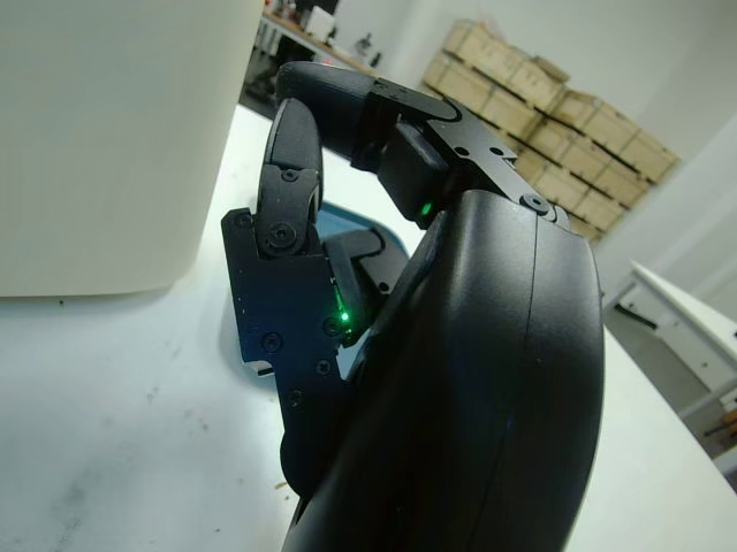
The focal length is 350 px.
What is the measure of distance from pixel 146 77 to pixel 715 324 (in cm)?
164.4

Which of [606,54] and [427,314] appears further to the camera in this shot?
[606,54]

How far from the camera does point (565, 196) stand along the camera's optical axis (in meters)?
2.623

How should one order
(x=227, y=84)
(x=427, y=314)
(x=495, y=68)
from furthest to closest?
(x=495, y=68), (x=227, y=84), (x=427, y=314)

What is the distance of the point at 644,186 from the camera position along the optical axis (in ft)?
8.493

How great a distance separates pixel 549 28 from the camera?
2630mm

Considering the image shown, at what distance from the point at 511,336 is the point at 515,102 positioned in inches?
116.75

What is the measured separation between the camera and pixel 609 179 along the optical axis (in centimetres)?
255.5

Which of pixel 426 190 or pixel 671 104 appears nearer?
pixel 426 190

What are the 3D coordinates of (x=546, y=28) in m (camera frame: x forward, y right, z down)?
(2.629, 1.438, -1.869)

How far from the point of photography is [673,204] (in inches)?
107.56

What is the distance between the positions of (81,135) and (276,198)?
0.361 feet

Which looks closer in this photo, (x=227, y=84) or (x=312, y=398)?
(x=312, y=398)

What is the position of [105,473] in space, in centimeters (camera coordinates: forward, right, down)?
(14.1, -10.4, 8.3)

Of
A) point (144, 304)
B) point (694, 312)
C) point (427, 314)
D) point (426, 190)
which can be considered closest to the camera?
point (427, 314)

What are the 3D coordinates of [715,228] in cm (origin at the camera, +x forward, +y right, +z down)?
(273.6, 288.7, -35.2)

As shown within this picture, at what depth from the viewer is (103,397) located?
0.162 meters

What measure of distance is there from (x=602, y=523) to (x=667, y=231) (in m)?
3.525

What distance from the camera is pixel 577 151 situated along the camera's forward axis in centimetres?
245.7

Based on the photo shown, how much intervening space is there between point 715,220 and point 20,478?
3.990 metres

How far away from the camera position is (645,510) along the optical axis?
27.9cm

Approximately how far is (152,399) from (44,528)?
0.061 metres

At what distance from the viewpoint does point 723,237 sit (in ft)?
9.009
